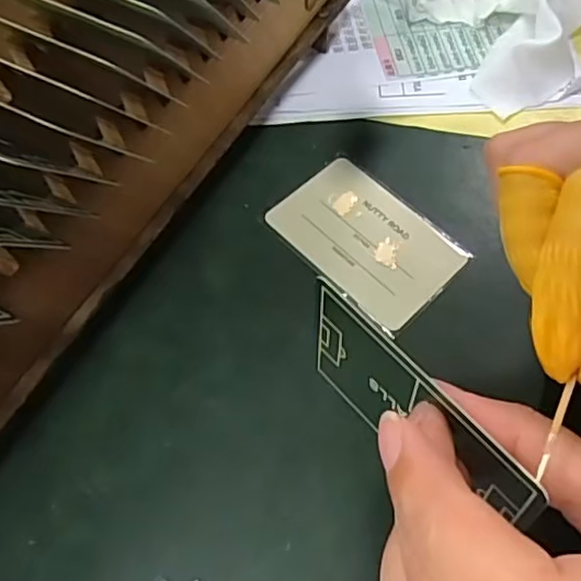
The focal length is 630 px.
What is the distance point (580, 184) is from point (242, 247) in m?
0.171

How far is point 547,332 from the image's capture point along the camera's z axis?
154 mm

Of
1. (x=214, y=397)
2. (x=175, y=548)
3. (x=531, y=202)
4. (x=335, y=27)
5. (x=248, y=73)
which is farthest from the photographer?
(x=335, y=27)

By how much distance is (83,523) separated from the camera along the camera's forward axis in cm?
24.5

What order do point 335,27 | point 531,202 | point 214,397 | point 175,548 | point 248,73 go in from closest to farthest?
1. point 531,202
2. point 175,548
3. point 214,397
4. point 248,73
5. point 335,27

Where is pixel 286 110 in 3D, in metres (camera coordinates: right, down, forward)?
(-0.002, -0.096, 0.327)

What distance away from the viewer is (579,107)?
0.320 m

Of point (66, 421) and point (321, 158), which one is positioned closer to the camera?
point (66, 421)

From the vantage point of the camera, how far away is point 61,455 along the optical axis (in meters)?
0.255

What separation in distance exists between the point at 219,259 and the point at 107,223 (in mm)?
53

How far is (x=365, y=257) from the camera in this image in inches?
11.29

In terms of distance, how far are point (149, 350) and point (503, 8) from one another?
0.268 metres

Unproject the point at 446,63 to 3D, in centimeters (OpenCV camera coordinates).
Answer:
(8.8, -13.0, 33.9)

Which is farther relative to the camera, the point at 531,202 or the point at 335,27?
the point at 335,27

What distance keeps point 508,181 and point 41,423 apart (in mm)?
199

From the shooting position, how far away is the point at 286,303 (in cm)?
27.7

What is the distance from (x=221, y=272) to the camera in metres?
0.287

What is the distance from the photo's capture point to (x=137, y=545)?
0.241 meters

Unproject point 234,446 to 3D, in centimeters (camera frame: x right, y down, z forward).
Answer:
(-2.1, 6.0, 25.4)

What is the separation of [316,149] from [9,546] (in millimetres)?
210

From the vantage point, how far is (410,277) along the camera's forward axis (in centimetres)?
28.0

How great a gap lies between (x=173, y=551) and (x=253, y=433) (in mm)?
49
